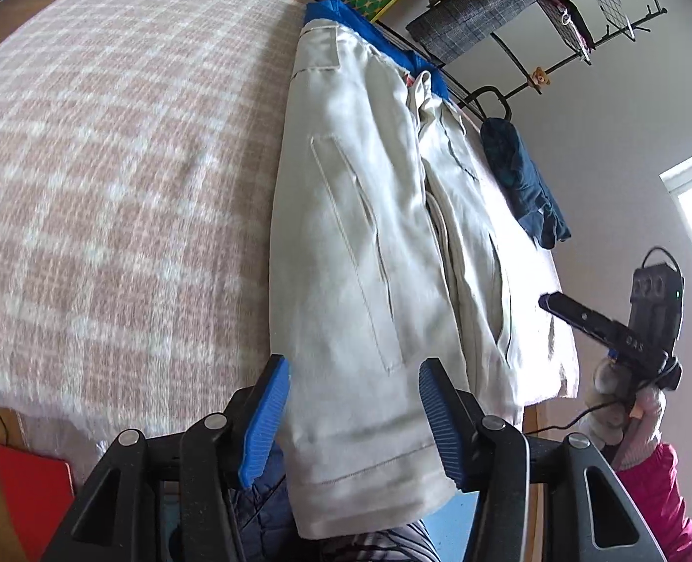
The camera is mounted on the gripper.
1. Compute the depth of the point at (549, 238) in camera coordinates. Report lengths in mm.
about 613 millimetres
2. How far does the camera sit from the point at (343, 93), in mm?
about 241 millimetres
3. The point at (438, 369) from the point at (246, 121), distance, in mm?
about 228 millimetres
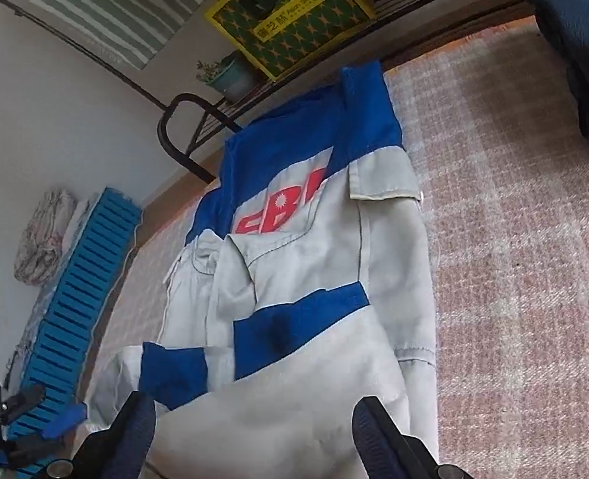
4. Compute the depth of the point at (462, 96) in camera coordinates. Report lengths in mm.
about 296 millimetres
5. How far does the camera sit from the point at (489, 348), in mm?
about 170 millimetres
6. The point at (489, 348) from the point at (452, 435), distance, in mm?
about 49 millimetres
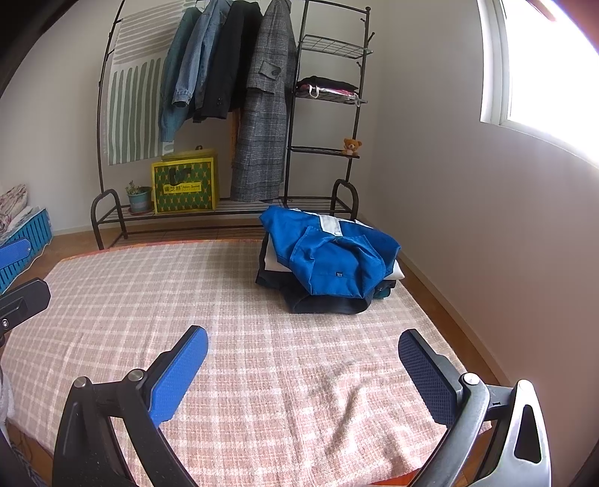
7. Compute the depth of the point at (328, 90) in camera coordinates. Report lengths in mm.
about 867 millimetres
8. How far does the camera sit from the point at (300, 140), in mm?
about 1394 millimetres
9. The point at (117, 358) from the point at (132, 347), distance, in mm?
about 40 millimetres
